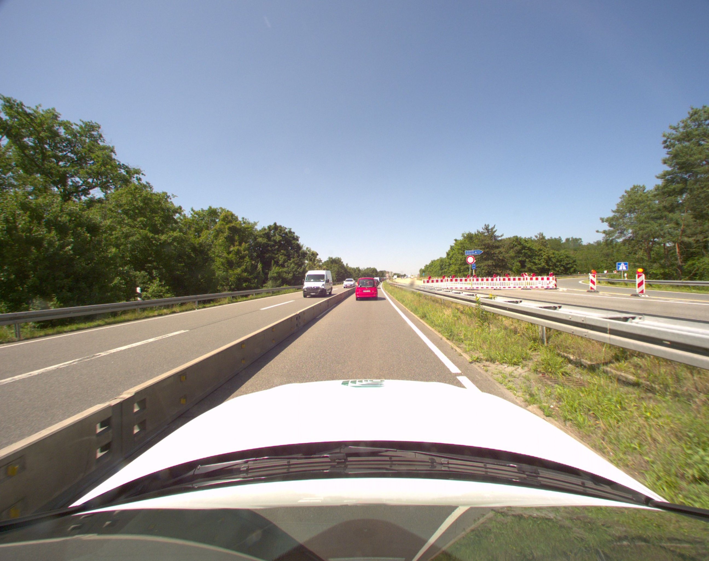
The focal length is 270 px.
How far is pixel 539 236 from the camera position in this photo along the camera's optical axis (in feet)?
252

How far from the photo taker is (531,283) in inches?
930

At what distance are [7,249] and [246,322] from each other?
9857 millimetres

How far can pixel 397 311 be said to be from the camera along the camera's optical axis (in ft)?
40.4

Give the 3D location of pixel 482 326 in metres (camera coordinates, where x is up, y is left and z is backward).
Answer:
(-1.11, -2.91, -6.28)

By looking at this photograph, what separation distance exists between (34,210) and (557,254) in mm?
87761

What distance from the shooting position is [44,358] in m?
5.51

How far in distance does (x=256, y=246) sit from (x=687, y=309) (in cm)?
4928

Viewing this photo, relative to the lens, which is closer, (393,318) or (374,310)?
(393,318)

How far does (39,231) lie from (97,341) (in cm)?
809

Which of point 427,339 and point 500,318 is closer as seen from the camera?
point 500,318

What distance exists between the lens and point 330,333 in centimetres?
753

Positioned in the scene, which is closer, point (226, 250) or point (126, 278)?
point (126, 278)

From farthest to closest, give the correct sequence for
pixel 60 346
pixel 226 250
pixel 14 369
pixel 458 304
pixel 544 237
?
pixel 544 237, pixel 226 250, pixel 458 304, pixel 60 346, pixel 14 369

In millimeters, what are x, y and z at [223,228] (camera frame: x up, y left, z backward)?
(6165, 16945, -32987)

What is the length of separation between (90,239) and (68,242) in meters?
0.75

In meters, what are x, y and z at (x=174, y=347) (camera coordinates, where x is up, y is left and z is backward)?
(-1.60, 4.38, -6.30)

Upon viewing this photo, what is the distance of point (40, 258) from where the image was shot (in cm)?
1070

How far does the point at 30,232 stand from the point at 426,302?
16869 millimetres

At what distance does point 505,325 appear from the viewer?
6135 mm

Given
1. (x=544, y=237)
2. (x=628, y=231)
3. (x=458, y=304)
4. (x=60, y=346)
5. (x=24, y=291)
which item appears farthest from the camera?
(x=544, y=237)

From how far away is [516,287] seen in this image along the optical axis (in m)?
22.3

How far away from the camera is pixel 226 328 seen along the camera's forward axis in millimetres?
8807
